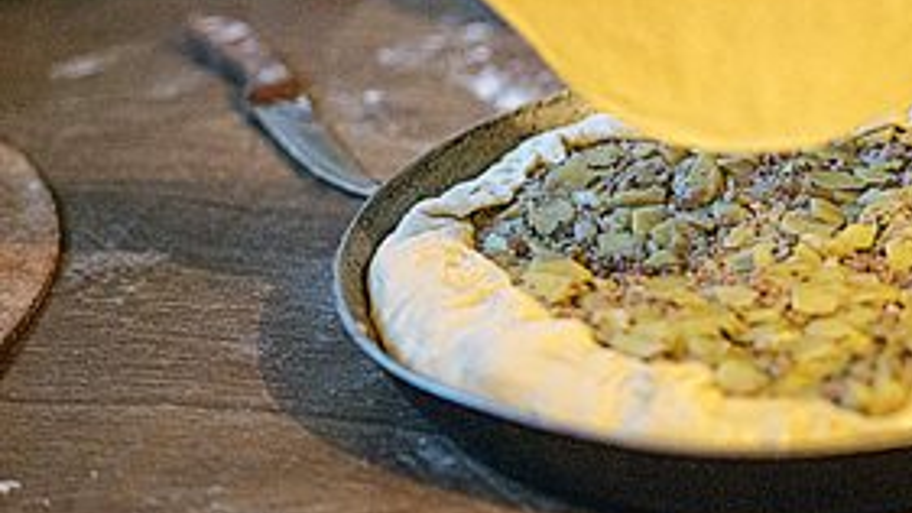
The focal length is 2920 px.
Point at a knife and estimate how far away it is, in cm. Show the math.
Pixel: (277, 102)
Edges: (199, 17), (365, 196)
Span in pixels = sqrt((365 - 199)^2 + (196 - 17)^2) = 244 px
True span ≈ 12.4 cm
Depth = focal length * true span / span in pixels = 2920 * 12.4 / 244 = 148.4 cm
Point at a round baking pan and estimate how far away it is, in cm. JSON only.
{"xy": [777, 472], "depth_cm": 104.2}
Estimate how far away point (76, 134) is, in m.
1.49
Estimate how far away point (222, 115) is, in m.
1.50
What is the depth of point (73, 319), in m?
1.29
